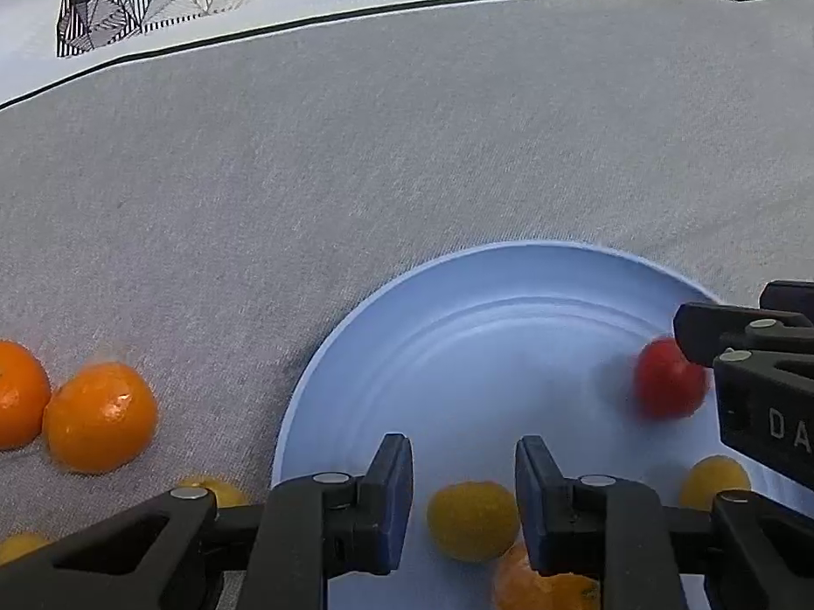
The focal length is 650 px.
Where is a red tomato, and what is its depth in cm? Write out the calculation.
Pixel: (671, 389)
Opposite edges: (671, 338), (671, 419)
Apparent span = 419 - 338 = 81 px
True span: about 3.0 cm
Depth = focal length * true span / apparent span = 650 * 3.0 / 81 = 24.1 cm
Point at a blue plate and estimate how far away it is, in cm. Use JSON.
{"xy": [491, 345], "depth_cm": 24.7}
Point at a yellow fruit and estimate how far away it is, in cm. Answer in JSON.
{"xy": [472, 519], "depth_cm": 19.3}
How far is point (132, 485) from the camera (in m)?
0.20
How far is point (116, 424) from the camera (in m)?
0.19
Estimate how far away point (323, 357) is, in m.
0.21
